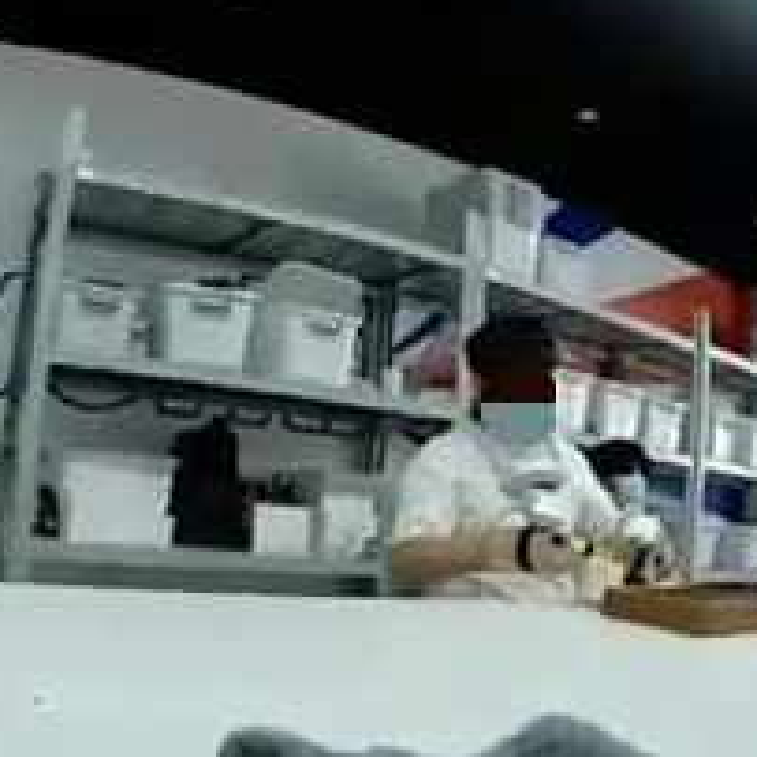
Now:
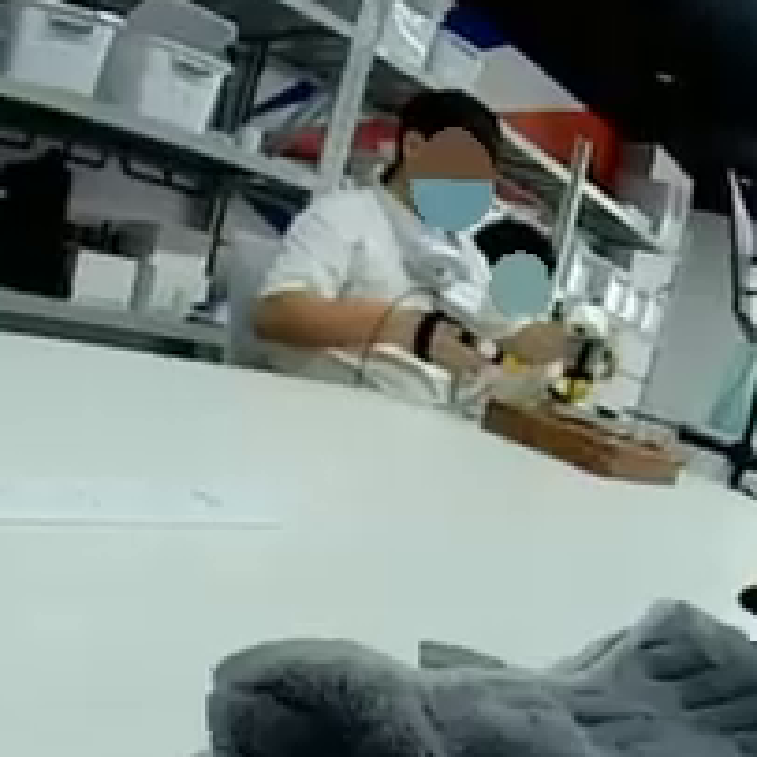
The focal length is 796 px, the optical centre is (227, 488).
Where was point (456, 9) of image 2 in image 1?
[559, 211]
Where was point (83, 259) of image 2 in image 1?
[260, 512]
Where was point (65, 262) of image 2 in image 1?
[243, 517]
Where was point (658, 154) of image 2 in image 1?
out of view
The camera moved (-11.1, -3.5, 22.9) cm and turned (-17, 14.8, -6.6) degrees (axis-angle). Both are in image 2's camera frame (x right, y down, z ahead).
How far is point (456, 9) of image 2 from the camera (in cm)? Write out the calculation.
Match in image 1: (559, 211)
Lens distortion: too large to triangulate
Estimated depth ≈ 360.8 cm
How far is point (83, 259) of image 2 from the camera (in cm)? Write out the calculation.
Match in image 1: (260, 512)
Lens distortion: too large to triangulate
Estimated depth ≈ 249.9 cm
